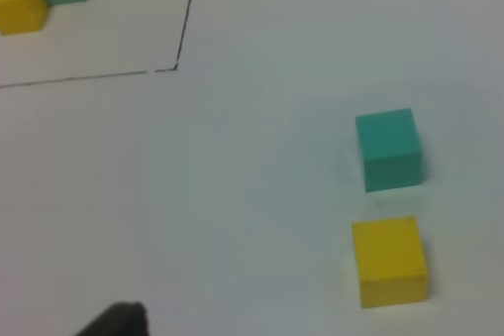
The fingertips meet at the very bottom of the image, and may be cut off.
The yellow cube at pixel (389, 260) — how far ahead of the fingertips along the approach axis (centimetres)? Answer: 19.3 cm
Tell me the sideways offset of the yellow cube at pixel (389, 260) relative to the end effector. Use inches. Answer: 1.9 in to the right
